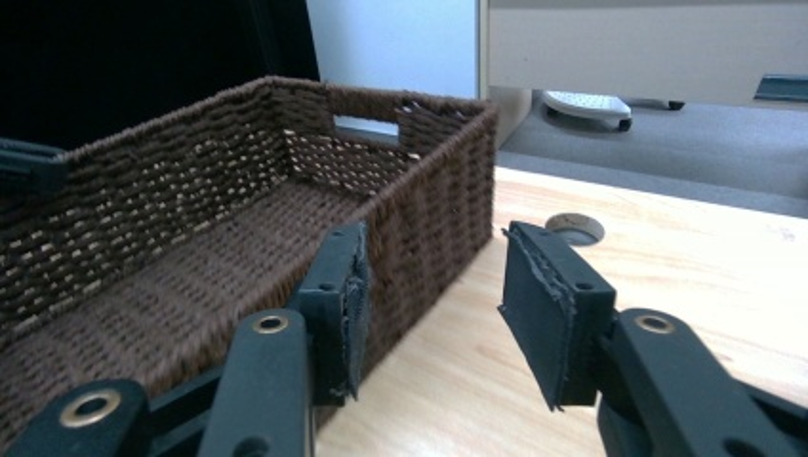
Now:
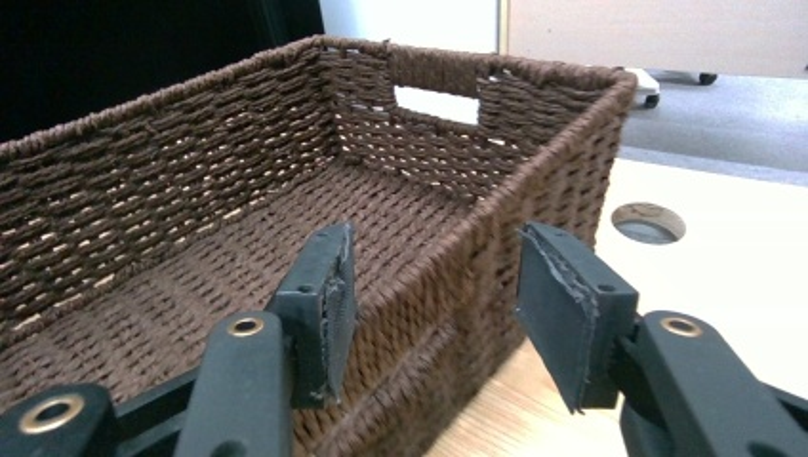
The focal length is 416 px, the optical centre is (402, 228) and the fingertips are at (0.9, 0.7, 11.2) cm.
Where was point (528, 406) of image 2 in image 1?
[467, 367]
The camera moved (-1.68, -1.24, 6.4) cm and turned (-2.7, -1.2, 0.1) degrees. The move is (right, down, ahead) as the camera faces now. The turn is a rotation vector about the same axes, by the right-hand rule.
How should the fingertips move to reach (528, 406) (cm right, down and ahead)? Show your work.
Match in image 1: (467, 367)
Lens distortion: small
Without the rotation = (467, 367) rotated by (2.7, 1.2, -0.1) degrees = (475, 346)
Shift in y = 346 - 406 = -60 px
Pixels from centre = 346 - 228 = 118 px
Depth = (focal length * move down - pixels from centre * move ahead) / shift = (416 * (-1.24) - 118 * 6.4) / (-60) = (-515.84 - 755.2) / (-60) = -1271.04 / (-60) = 21.2 cm
Right of the camera ≈ 6.5 cm
Down from the camera ≈ 9.2 cm
Offset = (right, down, depth) - fingertips = (6.5, 9.2, 21.2) - (0.9, 0.7, 11.2) = (5.6, 8.5, 10.0) cm
Between the fingers? no
